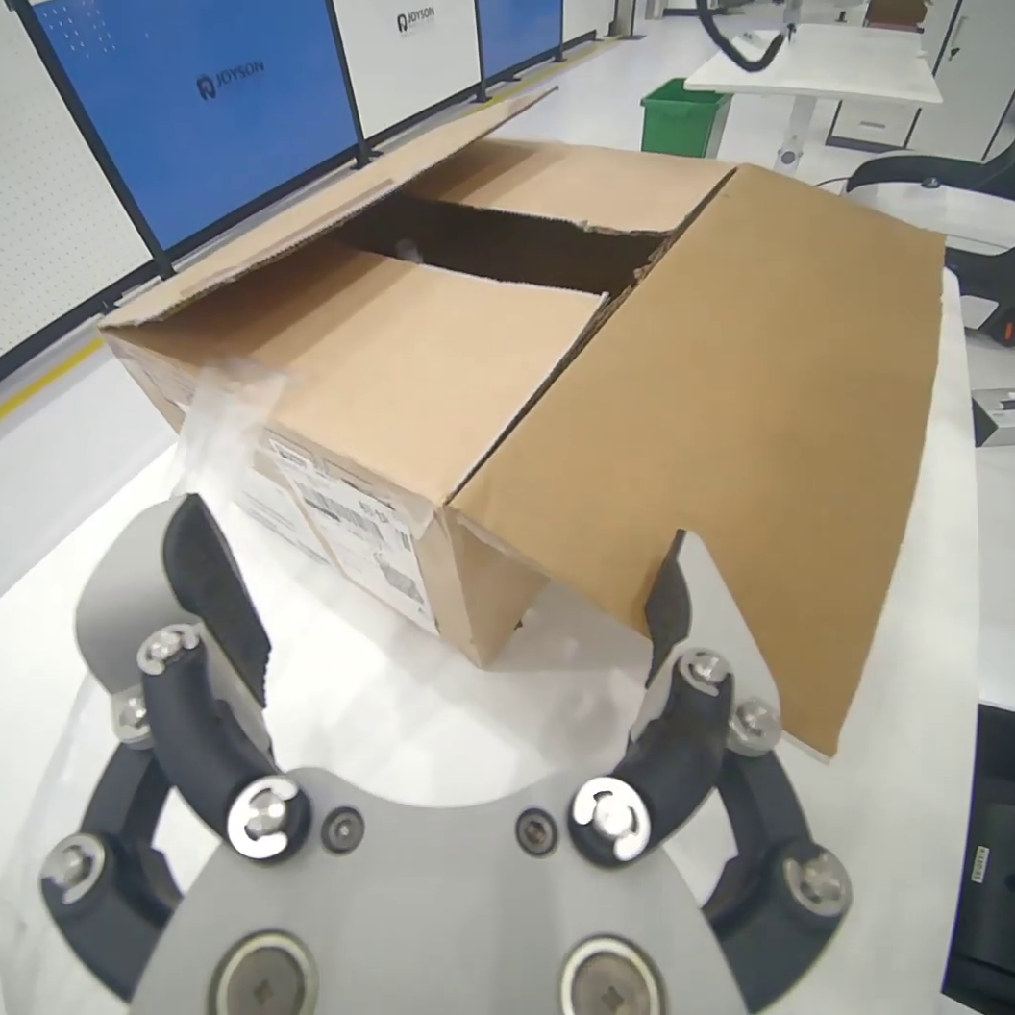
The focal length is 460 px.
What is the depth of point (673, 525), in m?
0.123
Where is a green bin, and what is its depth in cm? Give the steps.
Position in the image: (678, 113)
Opposite edges: (644, 112), (725, 122)
Size in the image = √((725 − 644)² + (122 − 112)²) = 82 px
Physical size ≈ 26.7 cm
Depth = focal length × physical size / size in the image = 460 × 26.7 / 82 = 149.8 cm
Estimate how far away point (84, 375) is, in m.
1.779
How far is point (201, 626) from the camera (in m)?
0.081
